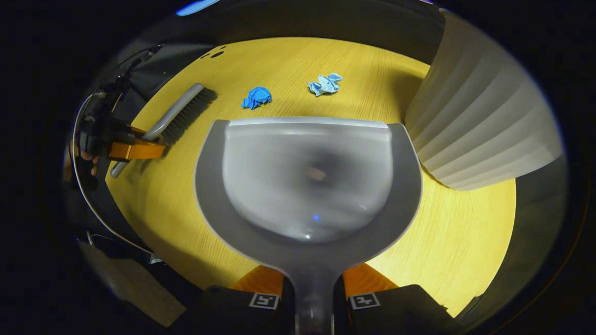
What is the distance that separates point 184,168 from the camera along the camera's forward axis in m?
0.232

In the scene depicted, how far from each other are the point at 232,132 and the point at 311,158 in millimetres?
94

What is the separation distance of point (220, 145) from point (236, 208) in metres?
0.077

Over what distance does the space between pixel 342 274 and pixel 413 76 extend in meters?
0.434

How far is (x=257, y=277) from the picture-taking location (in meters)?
0.088

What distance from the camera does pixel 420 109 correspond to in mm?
155

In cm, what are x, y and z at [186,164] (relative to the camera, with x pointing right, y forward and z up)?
(-18.3, 23.4, 1.0)

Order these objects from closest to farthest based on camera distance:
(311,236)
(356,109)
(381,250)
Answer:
1. (381,250)
2. (311,236)
3. (356,109)

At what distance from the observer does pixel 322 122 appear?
16.3cm

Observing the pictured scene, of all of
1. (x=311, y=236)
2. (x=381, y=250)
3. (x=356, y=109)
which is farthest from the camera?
(x=356, y=109)

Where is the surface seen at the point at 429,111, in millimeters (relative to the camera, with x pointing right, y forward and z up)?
(142, 135, 75)

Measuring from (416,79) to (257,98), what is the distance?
338 mm

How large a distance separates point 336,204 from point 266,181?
7.1 centimetres

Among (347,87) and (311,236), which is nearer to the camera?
(311,236)

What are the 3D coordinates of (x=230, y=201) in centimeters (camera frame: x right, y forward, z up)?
(-6.6, 15.1, -3.6)

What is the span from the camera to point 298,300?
0.231 feet

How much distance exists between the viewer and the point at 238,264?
0.170m

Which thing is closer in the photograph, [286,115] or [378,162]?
[378,162]

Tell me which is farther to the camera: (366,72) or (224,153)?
(366,72)

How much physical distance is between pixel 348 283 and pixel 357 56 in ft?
1.501

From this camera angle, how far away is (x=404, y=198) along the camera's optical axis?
125mm

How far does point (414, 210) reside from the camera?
0.107 metres

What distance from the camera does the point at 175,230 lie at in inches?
7.62
